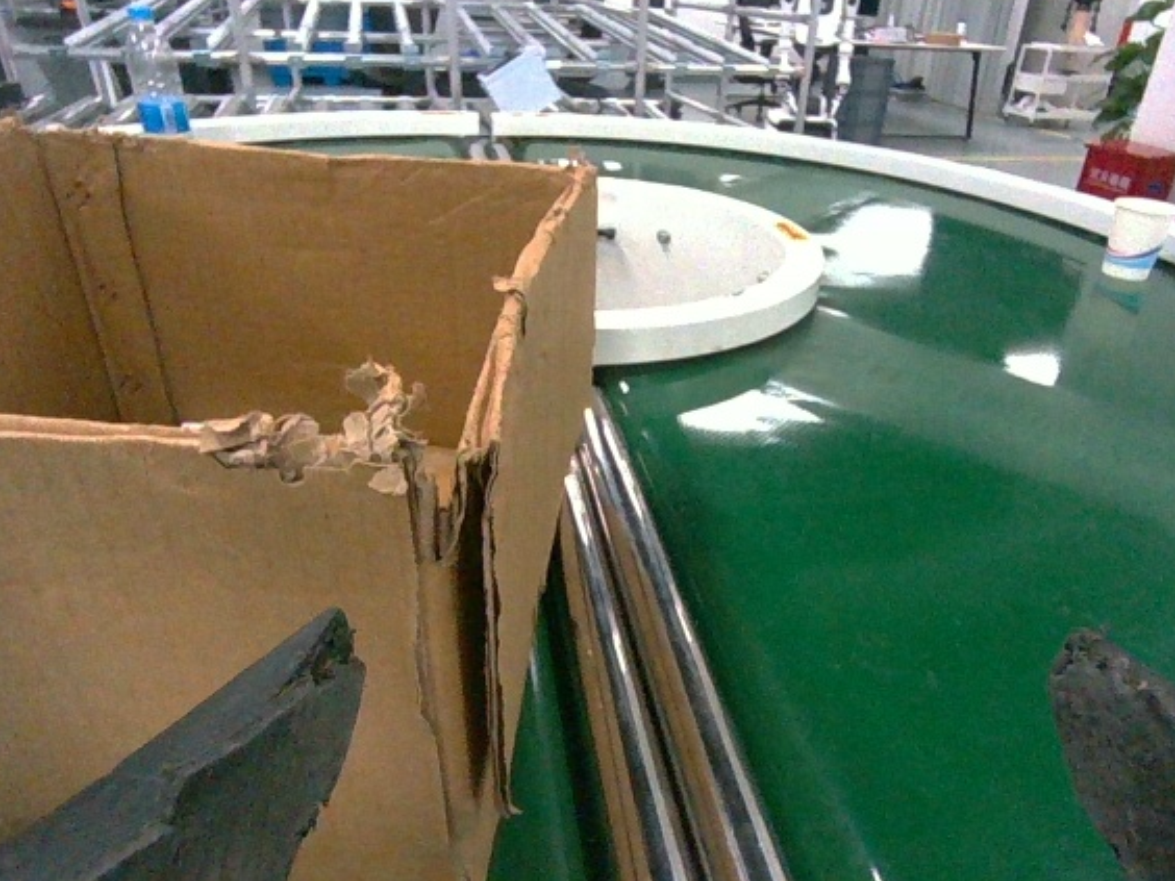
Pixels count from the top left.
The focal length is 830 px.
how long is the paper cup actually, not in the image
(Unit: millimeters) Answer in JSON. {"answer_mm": 100}
